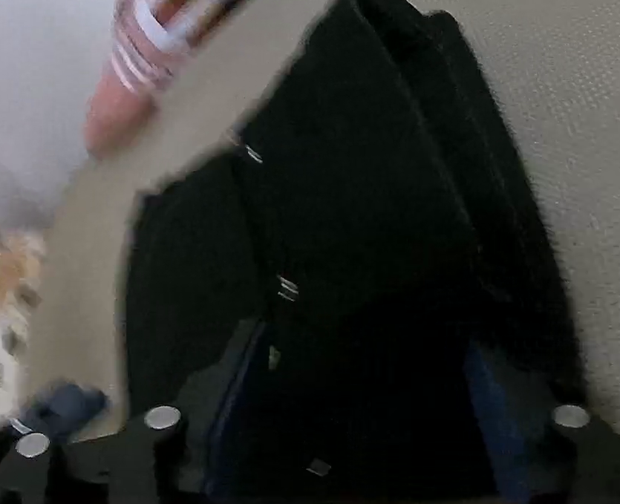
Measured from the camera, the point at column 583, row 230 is 136 millimetres away.
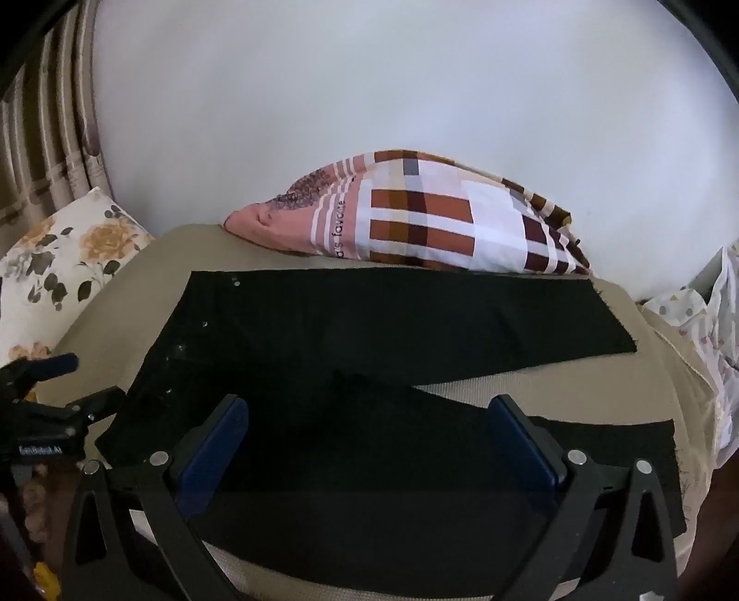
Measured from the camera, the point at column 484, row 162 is 489 millimetres away.
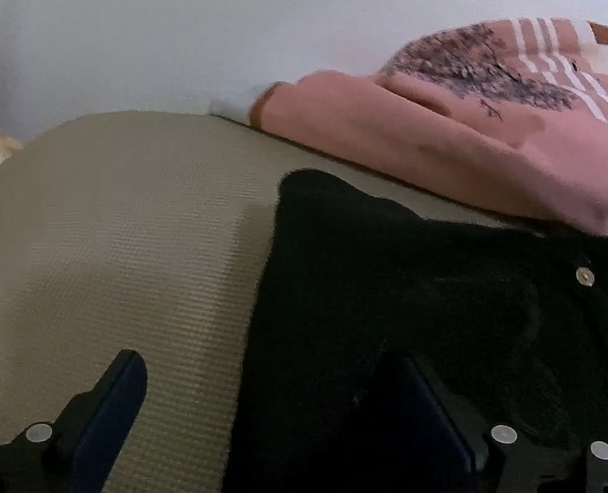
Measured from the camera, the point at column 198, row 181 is 250 millimetres away.
